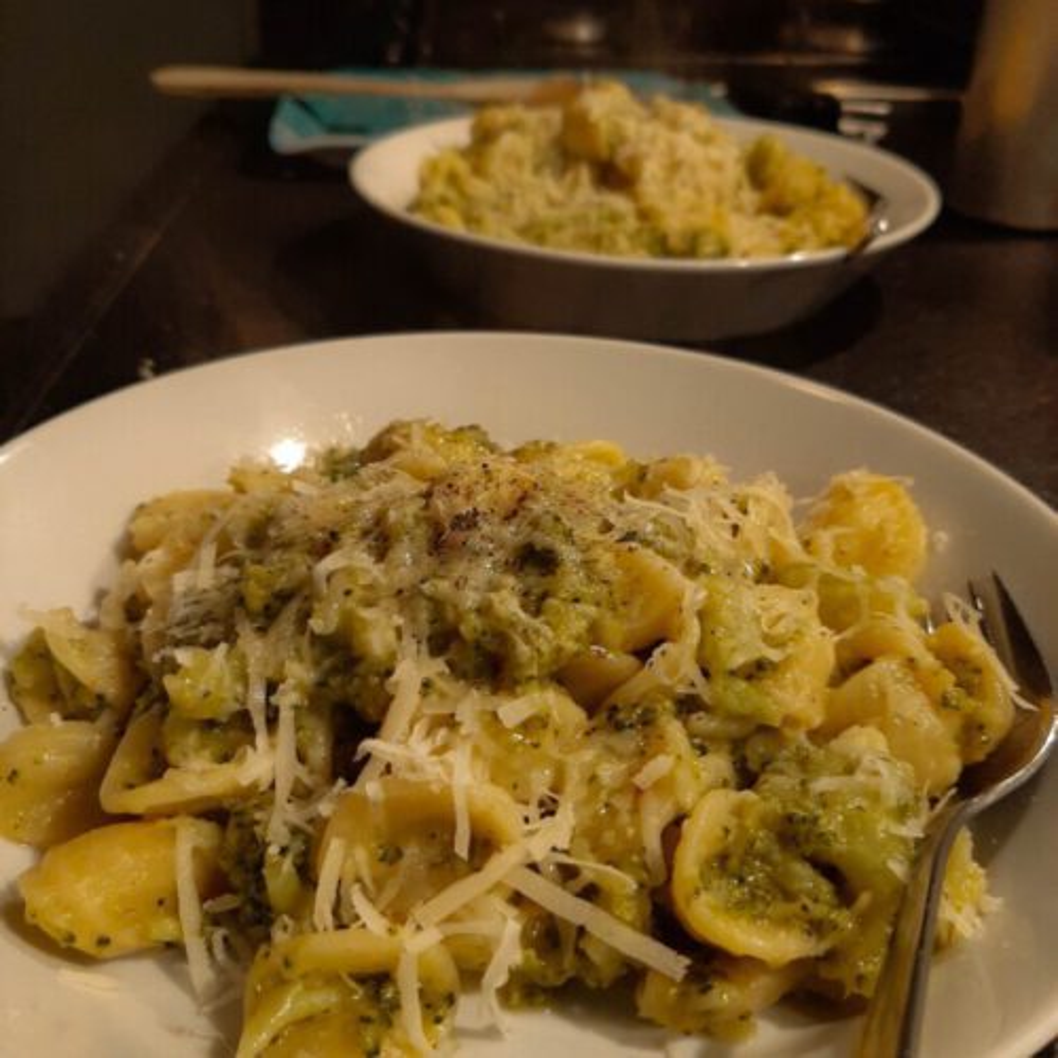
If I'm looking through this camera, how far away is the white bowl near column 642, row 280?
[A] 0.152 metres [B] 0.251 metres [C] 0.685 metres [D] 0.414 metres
C
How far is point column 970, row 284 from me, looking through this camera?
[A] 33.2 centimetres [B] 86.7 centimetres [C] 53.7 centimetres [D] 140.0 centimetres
B
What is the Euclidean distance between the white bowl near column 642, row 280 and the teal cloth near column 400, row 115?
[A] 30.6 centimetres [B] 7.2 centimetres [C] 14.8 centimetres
A
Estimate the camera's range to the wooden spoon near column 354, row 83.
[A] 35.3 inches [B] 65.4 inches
A
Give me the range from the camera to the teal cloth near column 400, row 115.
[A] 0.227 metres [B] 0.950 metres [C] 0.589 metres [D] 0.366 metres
B
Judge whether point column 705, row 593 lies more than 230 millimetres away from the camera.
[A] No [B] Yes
B
